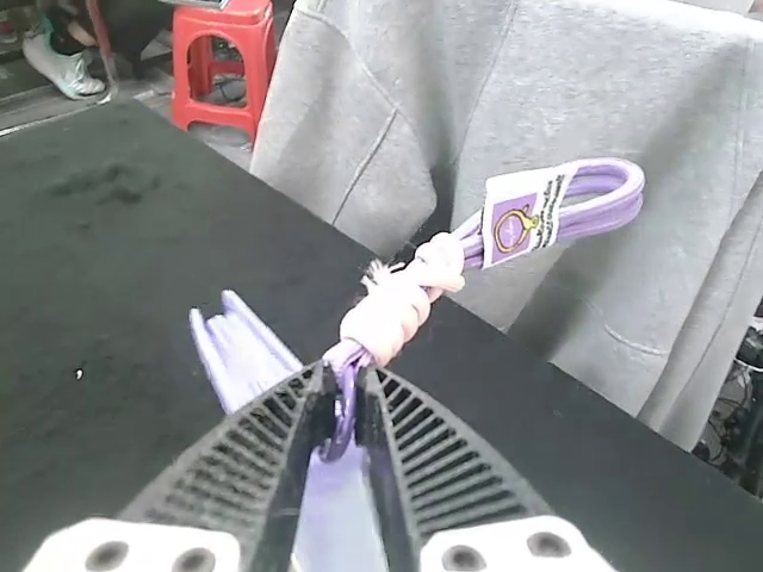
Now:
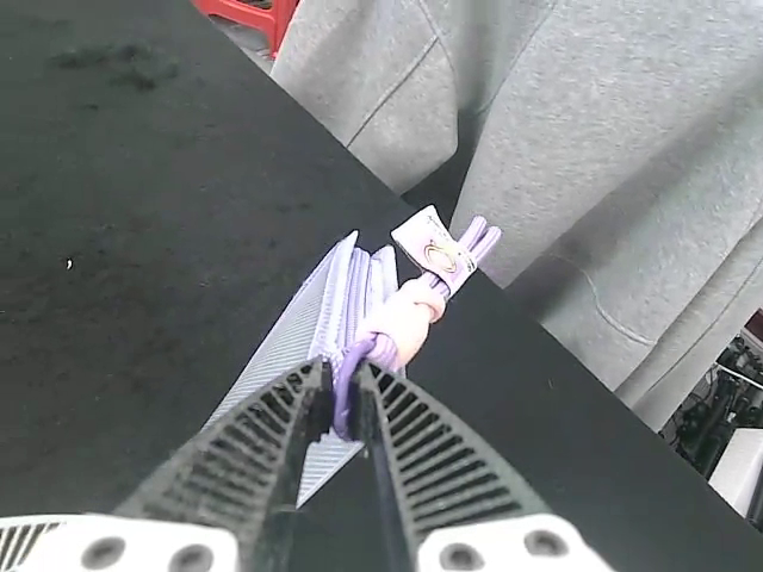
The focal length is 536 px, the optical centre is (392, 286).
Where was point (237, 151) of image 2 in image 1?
[226, 243]
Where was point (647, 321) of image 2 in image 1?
[657, 332]
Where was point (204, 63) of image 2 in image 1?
[186, 170]
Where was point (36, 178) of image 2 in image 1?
[40, 300]
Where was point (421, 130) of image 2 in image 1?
[398, 193]
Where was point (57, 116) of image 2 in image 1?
[56, 240]
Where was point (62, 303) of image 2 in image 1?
[75, 413]
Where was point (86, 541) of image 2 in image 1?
on the gripper
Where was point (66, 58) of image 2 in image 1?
[58, 187]
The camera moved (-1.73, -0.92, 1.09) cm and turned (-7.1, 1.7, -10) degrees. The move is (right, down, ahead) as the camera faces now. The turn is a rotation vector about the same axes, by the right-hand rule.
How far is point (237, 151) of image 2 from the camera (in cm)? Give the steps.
In image 1: (226, 243)
Lens distortion: small
Without the rotation = (226, 243) rotated by (7.1, -1.7, 10) degrees = (221, 144)
Parallax in x = 221 - 237 = -16 px
Pixels from centre = 221 - 392 = -171 px
Depth = (focal length * move right - pixels from centre * move ahead) / parallax = (536 * (-1.73) - (-171) * 1.09) / (-16) = (-927.28 - (-186.39)) / (-16) = -740.89 / (-16) = 46.3 cm
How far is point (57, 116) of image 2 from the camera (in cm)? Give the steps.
In image 1: (56, 240)
Lens distortion: small
Without the rotation = (56, 240) rotated by (7.1, -1.7, 10) degrees = (44, 108)
Parallax in x = 44 - 57 = -13 px
Pixels from centre = 44 - 392 = -348 px
Depth = (focal length * move right - pixels from centre * move ahead) / parallax = (536 * (-1.73) - (-348) * 1.09) / (-13) = (-927.28 - (-379.32)) / (-13) = -547.96 / (-13) = 42.2 cm
